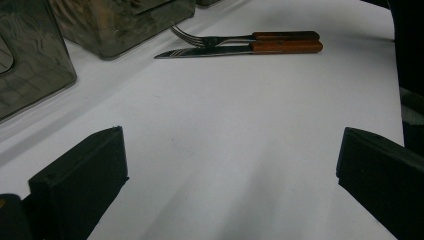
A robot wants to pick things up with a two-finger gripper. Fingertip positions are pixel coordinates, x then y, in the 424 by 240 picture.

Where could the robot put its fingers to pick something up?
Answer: [[246, 33], [265, 60]]

